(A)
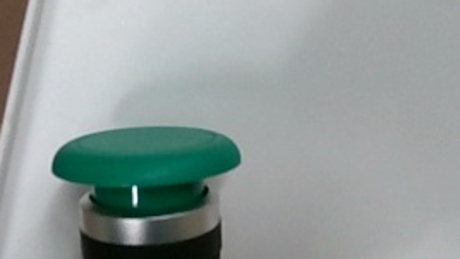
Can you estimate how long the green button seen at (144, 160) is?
Taking its longest dimension, the green button seen at (144, 160) measures about 3.4cm.
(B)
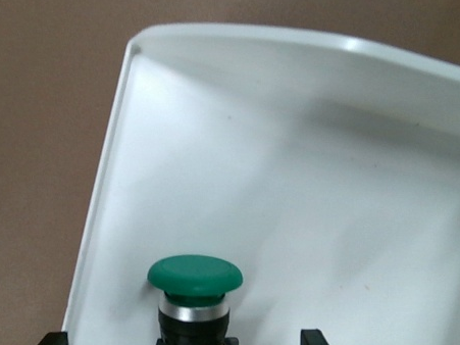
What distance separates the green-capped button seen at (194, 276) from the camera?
Relative to the camera, the green-capped button seen at (194, 276) sits at a depth of 15.7cm.
